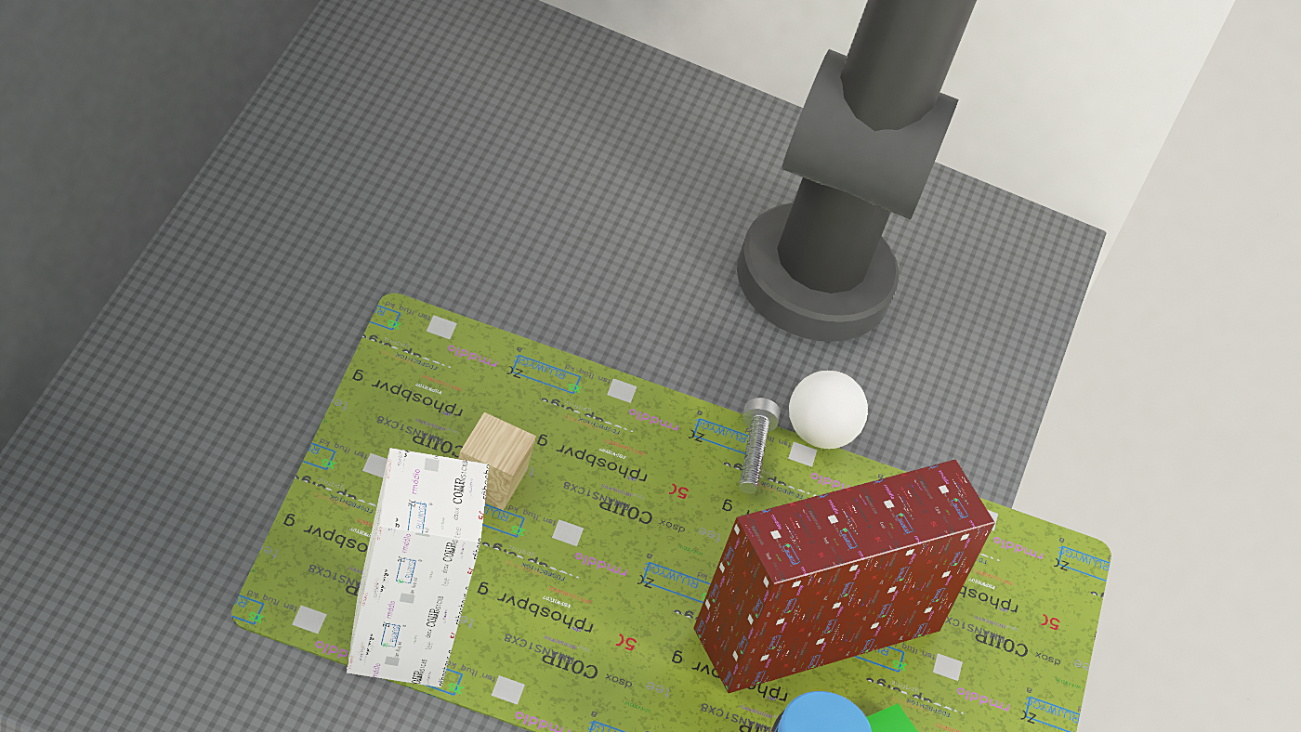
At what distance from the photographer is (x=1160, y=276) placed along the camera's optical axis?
3.458m

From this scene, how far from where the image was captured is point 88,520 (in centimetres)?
210.6

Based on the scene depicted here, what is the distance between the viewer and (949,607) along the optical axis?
217.7 centimetres

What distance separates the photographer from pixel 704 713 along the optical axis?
2.108 metres

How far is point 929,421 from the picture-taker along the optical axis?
7.721ft

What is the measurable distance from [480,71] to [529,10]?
0.334 ft

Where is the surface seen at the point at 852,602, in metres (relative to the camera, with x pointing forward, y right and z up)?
(2.093, 0.157, -0.184)

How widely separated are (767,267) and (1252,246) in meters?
1.338

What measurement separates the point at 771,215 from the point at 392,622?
1.997ft

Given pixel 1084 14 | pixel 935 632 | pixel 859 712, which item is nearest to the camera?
pixel 859 712

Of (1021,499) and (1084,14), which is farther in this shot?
(1021,499)

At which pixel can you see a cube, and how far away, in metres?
[501,456], 2.168 metres

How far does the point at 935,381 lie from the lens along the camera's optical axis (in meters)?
2.385

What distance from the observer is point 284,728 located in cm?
202.4

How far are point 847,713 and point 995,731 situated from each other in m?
0.192

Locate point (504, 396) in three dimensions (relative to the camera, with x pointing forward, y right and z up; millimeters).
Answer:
(2270, -123, -25)

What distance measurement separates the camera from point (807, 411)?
226.4 centimetres

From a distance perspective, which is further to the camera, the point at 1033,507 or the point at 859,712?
the point at 1033,507
